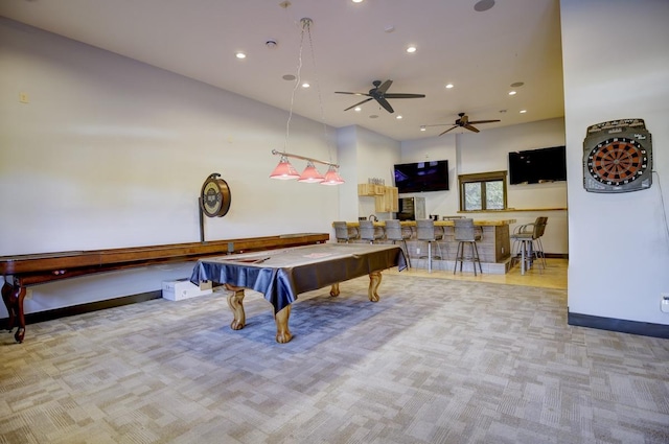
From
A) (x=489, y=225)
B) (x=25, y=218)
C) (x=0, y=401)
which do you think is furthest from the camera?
(x=489, y=225)

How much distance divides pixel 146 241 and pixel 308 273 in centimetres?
316

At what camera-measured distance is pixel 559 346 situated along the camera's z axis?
2.80 m

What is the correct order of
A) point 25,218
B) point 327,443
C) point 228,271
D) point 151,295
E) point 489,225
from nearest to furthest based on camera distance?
point 327,443, point 228,271, point 25,218, point 151,295, point 489,225

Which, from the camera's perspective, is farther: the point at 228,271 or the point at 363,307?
the point at 363,307

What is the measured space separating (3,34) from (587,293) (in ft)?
23.2

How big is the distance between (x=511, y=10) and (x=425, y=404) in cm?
422

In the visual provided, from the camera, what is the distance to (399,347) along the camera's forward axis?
2.86 m

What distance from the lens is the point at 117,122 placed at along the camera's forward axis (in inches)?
178

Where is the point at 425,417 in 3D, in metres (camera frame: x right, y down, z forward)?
(0.54, 1.14, 1.86)

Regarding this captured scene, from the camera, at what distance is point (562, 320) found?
3.46 metres

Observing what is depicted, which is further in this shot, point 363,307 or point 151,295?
point 151,295

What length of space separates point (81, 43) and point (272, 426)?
525cm

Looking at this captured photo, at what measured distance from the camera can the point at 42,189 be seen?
3883 millimetres

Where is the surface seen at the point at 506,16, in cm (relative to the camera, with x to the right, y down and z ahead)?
(204, -244, 377)

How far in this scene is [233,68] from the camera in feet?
16.5

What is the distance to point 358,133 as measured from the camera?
839cm

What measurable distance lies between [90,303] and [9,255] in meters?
1.05

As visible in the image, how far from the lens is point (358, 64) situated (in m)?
4.94

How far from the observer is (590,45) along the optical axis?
3.22 m

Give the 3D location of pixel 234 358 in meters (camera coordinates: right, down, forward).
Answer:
(-0.85, 1.17, 2.71)

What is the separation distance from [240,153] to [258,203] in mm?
1037
